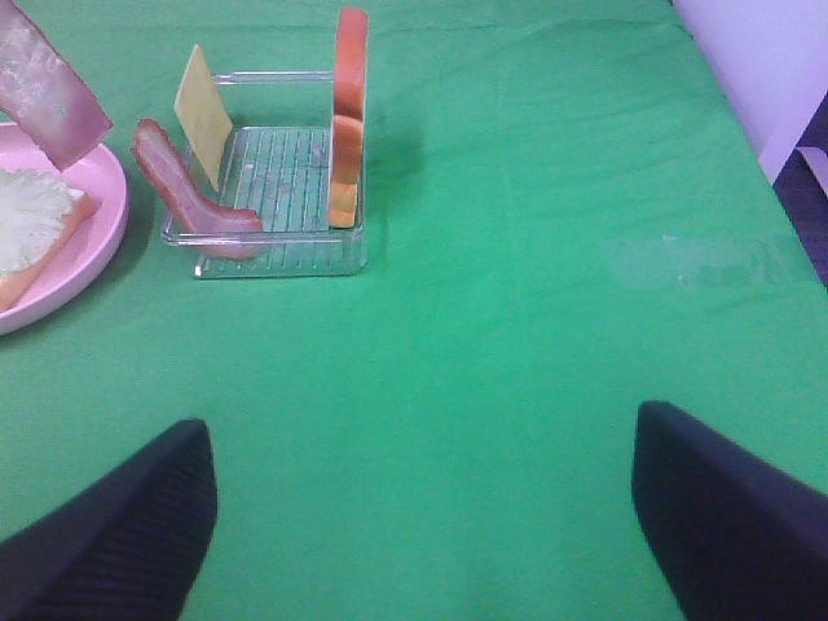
Query: How far must the fingertips go to be at the bacon at (199, 214)?
1: 9.1 inches 2: 14.6 inches 3: 23.5 inches 4: 37.8 inches
Result: 2
